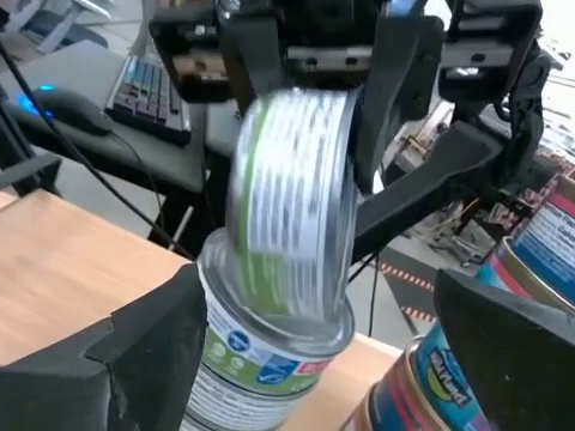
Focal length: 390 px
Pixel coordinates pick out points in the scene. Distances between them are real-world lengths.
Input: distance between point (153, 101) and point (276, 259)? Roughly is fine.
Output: Best guess: 73 centimetres.
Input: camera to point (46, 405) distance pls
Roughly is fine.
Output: I'd say 4 centimetres.
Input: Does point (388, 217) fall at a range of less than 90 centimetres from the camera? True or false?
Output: true
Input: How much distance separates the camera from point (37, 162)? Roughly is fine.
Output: 27 centimetres or so.
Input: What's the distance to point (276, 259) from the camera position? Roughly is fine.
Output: 13 centimetres or so.
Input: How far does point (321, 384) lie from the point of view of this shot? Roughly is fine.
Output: The depth is 28 centimetres.
